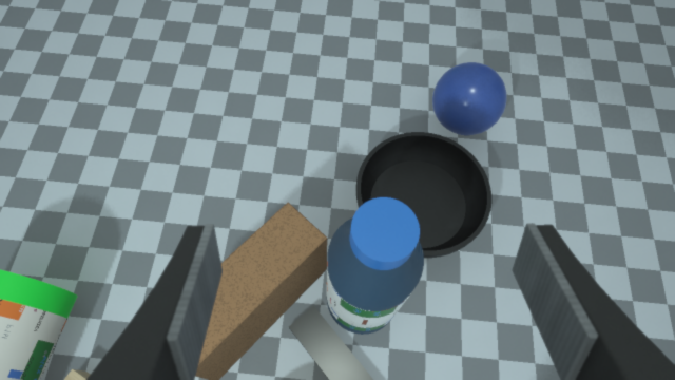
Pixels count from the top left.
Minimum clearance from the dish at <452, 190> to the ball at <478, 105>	14 mm
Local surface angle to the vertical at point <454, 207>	90 degrees
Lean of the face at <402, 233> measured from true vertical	90 degrees
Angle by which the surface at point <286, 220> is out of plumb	90 degrees
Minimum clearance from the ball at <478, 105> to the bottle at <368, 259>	120 mm
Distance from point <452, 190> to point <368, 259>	179 mm
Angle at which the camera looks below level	65 degrees
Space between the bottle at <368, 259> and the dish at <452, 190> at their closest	9 mm
